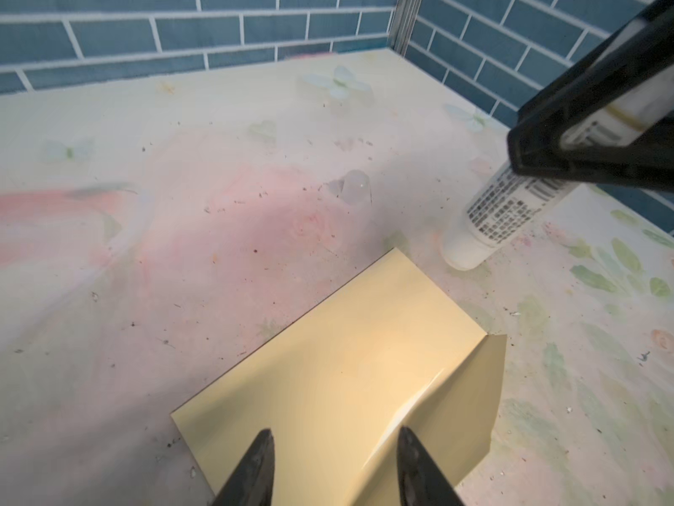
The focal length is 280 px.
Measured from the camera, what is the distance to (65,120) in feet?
1.008

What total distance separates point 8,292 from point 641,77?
0.335m

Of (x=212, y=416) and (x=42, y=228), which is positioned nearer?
(x=212, y=416)

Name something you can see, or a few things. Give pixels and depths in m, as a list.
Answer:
- white glue stick [490,219]: 0.124 m
- small translucent cap [352,186]: 0.329 m

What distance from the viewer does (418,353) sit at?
8.71 inches

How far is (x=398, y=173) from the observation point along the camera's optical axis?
0.365 meters

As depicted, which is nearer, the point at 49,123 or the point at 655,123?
the point at 655,123

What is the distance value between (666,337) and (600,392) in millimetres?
130

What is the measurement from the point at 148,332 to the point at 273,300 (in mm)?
88

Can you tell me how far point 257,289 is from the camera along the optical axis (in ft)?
0.751

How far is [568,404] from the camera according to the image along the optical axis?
22.1 cm

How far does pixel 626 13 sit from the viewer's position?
0.420 metres

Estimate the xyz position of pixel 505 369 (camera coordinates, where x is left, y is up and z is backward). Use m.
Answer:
(-0.139, -0.091, -0.230)

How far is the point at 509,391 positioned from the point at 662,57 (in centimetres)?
21.3

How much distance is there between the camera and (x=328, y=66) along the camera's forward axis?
514 mm

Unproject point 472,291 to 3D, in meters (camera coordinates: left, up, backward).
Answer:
(-0.130, -0.036, -0.272)

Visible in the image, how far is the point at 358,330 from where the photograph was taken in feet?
0.732

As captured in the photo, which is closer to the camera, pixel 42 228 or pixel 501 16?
pixel 42 228
